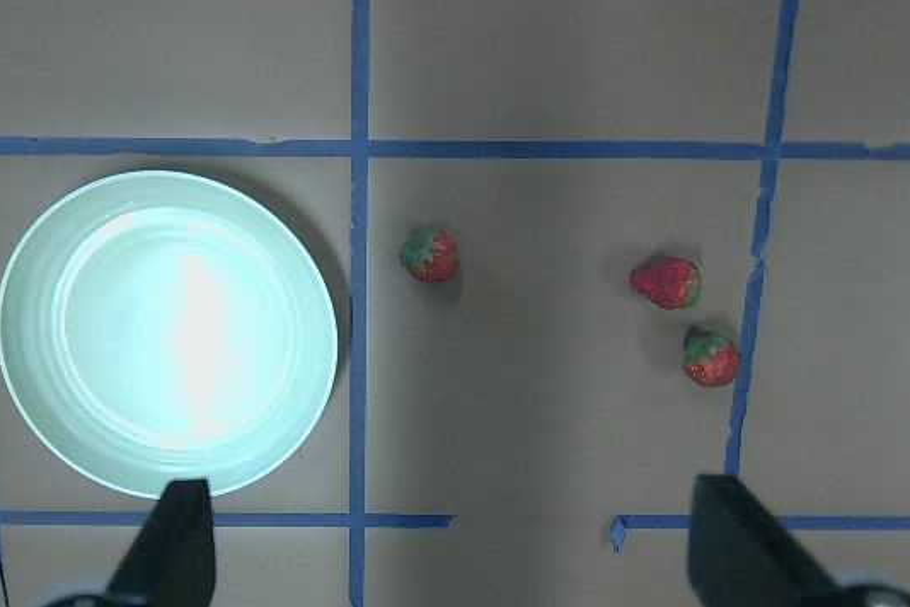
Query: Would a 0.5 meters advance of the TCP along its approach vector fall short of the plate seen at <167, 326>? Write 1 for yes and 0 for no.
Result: 0
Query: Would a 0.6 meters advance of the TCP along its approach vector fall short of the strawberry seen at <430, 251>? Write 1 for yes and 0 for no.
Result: 0
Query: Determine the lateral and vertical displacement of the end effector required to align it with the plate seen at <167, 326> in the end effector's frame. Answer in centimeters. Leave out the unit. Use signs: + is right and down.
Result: [-15.2, 3.9]
